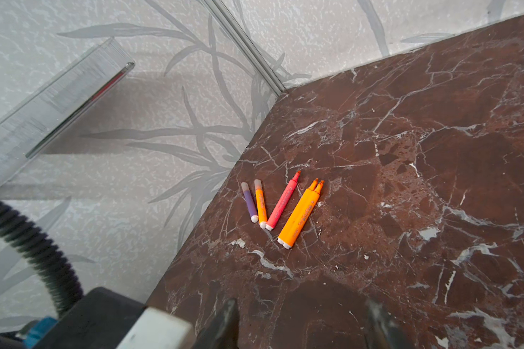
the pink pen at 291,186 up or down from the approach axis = down
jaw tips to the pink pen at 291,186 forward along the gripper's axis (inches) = 13.5
